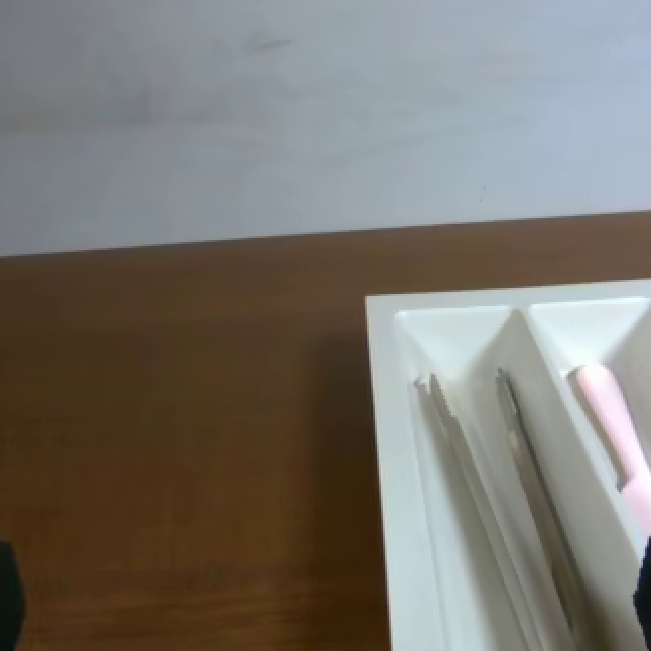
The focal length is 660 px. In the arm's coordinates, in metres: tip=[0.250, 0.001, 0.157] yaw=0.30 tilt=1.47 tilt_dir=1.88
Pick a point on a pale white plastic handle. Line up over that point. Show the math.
Pale white plastic handle: pixel (599, 385)
Where the gripper would land: below the picture
Gap right in the picture: about 0.145 m
Gap up in the picture: about 0.250 m
Picture right, in the arm's axes = (cos(yaw), sin(yaw)) = (cos(0.30), sin(0.30)) = (0.955, 0.296)
Picture up, in the arm's axes = (-sin(yaw), cos(yaw)) = (-0.296, 0.955)
Move = gap right * picture right + gap up * picture up = 0.145 * (0.955, 0.296) + 0.250 * (-0.296, 0.955) = (0.064, 0.282) m
Target = tip + move = (0.250, 0.001) + (0.064, 0.282) = (0.314, 0.283) m
Length of the move = sqrt(0.064^2 + 0.282^2) = 0.289 m
Already lined up (within 0.02 m)? 0.289 >= 0.02, so no
